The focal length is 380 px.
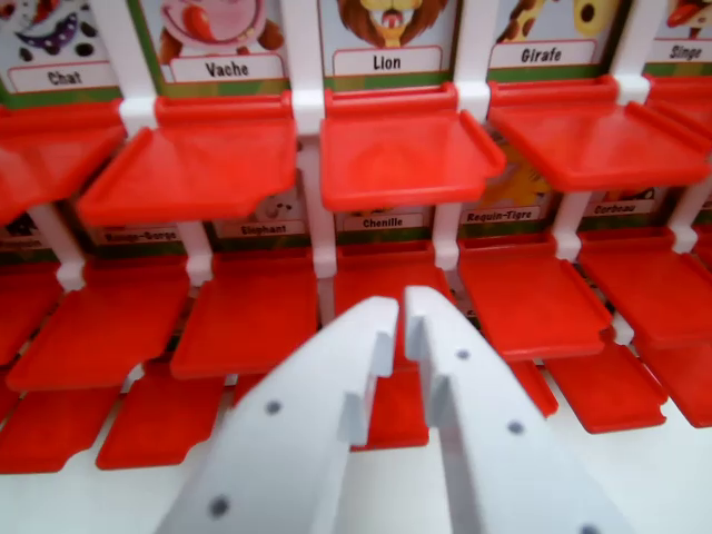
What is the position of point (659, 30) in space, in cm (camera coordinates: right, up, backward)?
(5.9, 4.5, -7.5)

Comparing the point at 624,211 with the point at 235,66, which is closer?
the point at 235,66

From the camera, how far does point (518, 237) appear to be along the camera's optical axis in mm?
104

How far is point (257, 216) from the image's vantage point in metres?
0.098

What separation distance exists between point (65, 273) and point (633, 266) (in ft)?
0.458

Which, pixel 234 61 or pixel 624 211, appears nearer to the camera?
pixel 234 61

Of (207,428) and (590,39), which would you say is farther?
(207,428)

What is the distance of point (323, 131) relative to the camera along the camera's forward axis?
6.8 cm

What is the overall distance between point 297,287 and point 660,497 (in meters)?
0.156

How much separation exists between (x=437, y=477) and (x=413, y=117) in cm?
12.5

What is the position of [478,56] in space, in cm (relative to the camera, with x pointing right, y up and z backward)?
(2.2, 3.7, -7.2)

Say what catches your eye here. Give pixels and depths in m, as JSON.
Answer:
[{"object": "Lion card", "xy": [387, 60], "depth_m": 0.075}, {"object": "worktop", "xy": [668, 478], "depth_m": 0.140}]

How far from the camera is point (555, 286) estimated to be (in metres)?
0.091

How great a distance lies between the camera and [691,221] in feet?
0.331

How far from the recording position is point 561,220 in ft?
0.323

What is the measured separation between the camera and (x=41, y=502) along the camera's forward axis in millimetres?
133

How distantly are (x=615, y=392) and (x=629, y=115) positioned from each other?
0.264 feet

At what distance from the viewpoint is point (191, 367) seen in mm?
73
